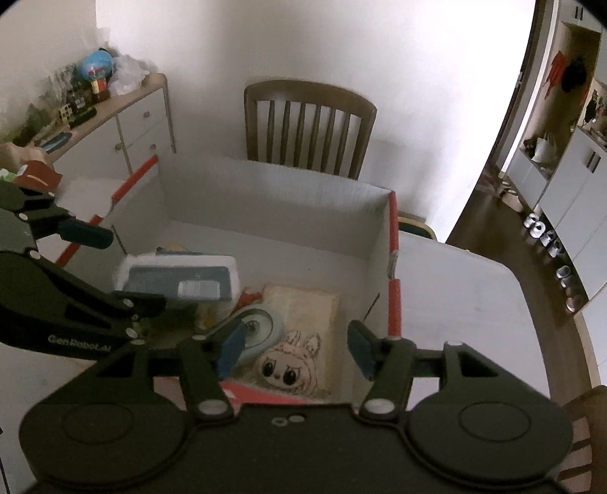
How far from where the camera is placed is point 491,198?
1964 millimetres

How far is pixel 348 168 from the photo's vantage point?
983 millimetres

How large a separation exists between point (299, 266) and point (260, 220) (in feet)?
0.241

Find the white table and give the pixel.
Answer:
(455, 304)

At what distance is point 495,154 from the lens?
86.91 inches

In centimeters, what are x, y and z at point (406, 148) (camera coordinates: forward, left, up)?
(94.9, -40.7, 41.6)

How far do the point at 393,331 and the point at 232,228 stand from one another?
0.253 meters

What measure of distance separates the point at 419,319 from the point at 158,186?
0.351m

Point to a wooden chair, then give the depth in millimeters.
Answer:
[310, 93], 832 millimeters

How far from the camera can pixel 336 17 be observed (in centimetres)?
63.7

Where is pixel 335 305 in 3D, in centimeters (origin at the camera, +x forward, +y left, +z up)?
(27.6, -3.7, -4.5)

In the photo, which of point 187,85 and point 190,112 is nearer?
point 187,85

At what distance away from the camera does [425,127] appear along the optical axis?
0.867 metres

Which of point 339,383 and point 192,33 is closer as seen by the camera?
point 339,383

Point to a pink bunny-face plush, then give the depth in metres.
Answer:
(288, 360), 0.201 metres

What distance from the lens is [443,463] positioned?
36mm

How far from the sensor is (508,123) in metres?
1.927

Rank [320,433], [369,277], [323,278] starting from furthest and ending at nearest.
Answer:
[323,278]
[369,277]
[320,433]

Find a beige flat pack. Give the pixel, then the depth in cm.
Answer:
[303,311], 26.4 cm

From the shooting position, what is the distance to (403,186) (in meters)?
1.078

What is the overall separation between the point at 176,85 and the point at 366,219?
100.9 cm
